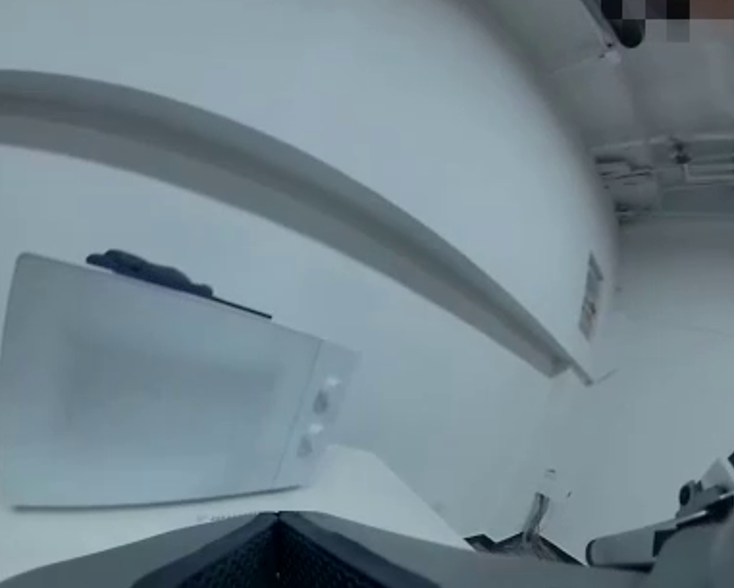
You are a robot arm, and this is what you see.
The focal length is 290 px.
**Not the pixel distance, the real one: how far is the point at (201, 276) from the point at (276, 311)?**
They're about 0.243 m apart.

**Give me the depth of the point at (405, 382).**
Its depth is about 1.151 m.

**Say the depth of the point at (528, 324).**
Roughly 1.577 m.

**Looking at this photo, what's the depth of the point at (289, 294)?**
Roughly 0.872 m.

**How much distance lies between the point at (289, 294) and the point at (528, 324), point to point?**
I'd say 1.315 m.

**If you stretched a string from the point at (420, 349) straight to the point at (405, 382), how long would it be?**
My estimate is 0.146 m.

